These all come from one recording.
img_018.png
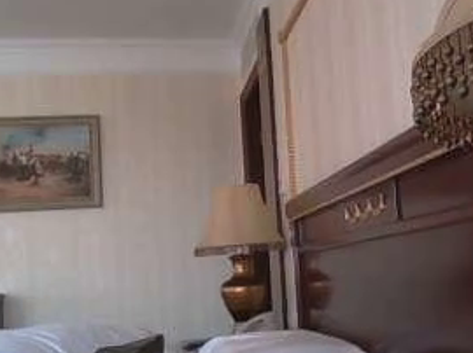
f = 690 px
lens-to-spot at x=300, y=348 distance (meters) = 1.90
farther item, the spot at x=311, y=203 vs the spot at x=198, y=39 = spot at x=198, y=39
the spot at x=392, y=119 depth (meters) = 1.74
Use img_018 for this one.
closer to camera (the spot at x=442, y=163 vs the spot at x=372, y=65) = spot at x=442, y=163
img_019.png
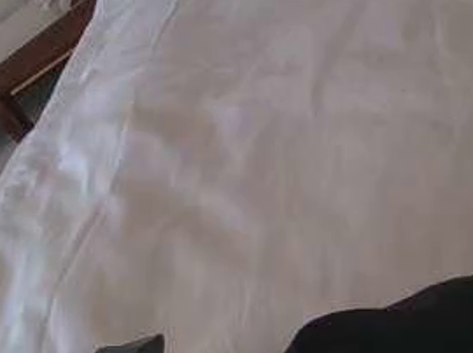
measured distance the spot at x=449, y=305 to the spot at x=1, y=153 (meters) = 3.44
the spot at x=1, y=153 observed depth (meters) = 3.48
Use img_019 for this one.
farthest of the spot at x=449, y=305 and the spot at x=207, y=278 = spot at x=207, y=278
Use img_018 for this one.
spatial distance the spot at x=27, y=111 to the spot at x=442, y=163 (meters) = 3.57
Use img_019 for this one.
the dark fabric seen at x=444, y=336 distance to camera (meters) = 0.27
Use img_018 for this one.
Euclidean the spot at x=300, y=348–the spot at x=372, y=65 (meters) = 0.82
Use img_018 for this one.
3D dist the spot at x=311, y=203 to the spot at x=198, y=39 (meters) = 2.48
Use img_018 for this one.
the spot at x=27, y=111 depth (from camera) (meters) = 4.47
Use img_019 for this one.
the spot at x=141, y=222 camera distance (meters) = 0.54
